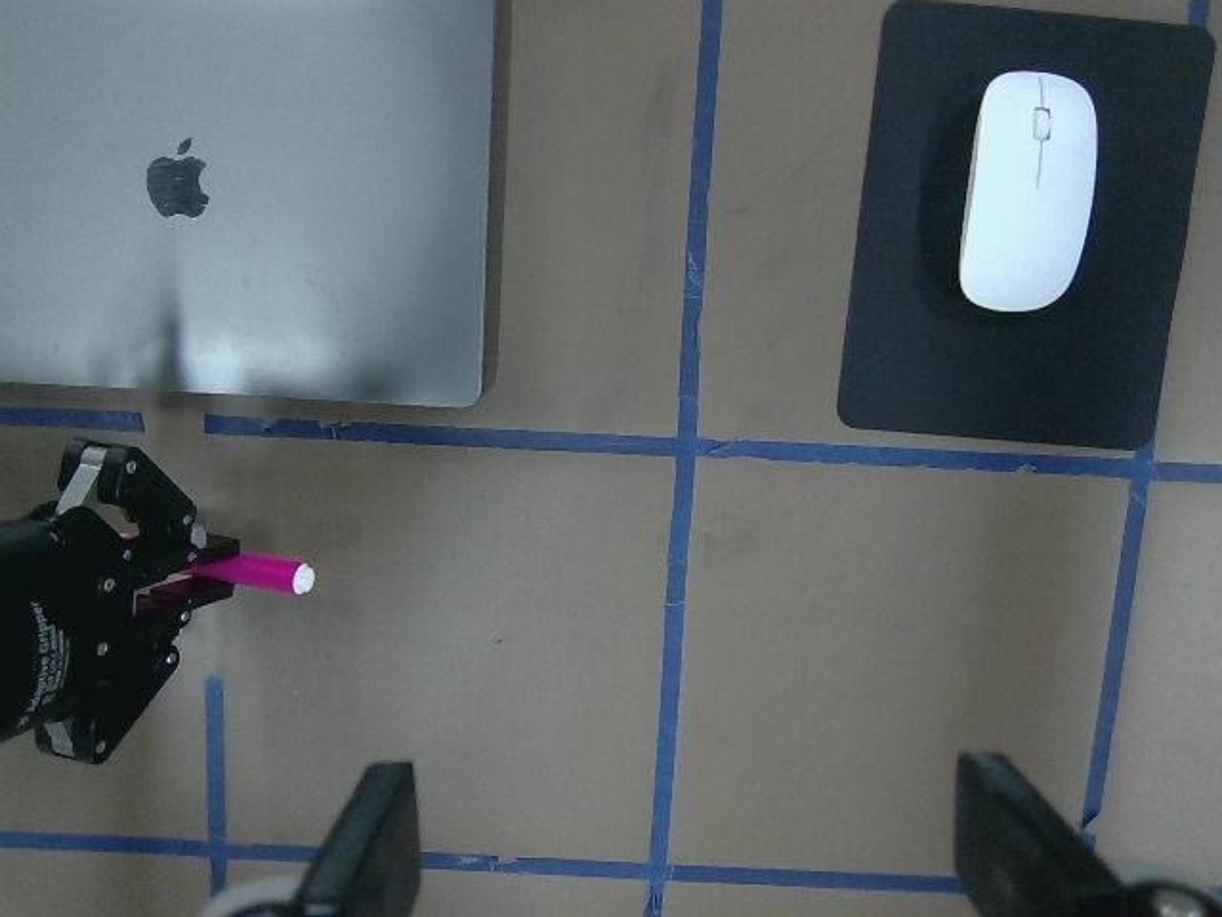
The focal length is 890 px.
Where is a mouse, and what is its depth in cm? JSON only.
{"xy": [1037, 128], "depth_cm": 41.5}
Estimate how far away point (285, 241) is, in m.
0.438
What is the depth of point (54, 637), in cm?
30.2
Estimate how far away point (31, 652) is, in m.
0.288
